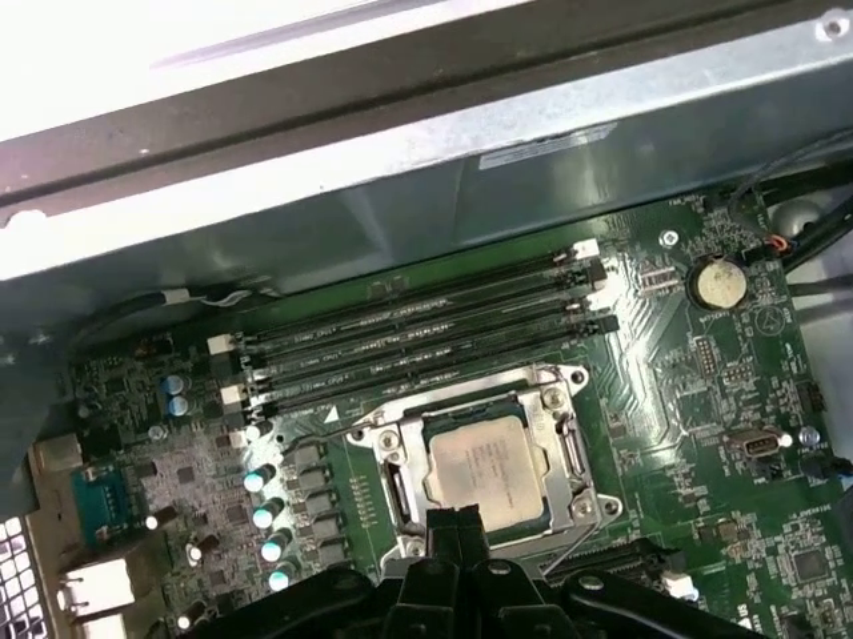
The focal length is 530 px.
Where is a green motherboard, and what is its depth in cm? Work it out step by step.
Location: (697, 431)
Edges: (79, 423), (822, 414)
Size in pixels = √((822 - 79)² + (423 - 414)²) = 743 px
Real size ≈ 30.8 cm
Distance = focal length × real size / size in pixels = 530 × 30.8 / 743 = 22.0 cm
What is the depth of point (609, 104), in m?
0.072
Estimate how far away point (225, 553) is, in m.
0.220
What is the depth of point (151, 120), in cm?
7.2
